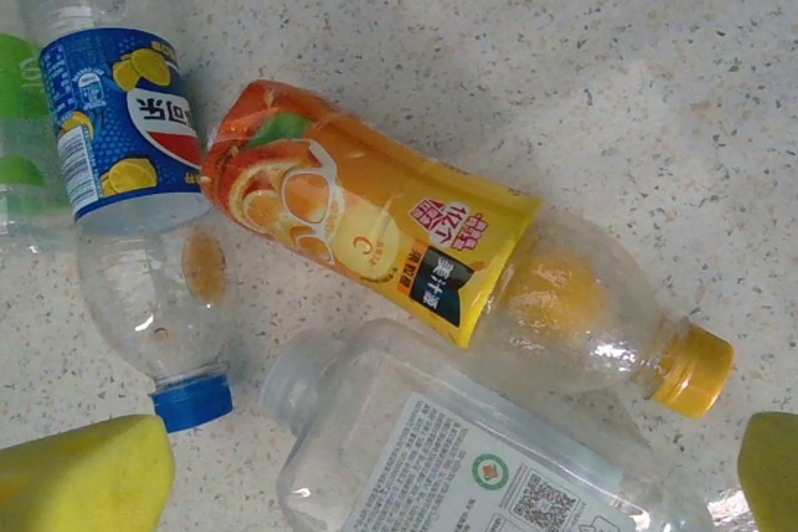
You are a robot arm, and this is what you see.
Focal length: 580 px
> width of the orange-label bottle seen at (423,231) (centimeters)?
The orange-label bottle seen at (423,231): about 5.3 cm.
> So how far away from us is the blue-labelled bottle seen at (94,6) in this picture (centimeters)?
Depth: 24.9 cm.
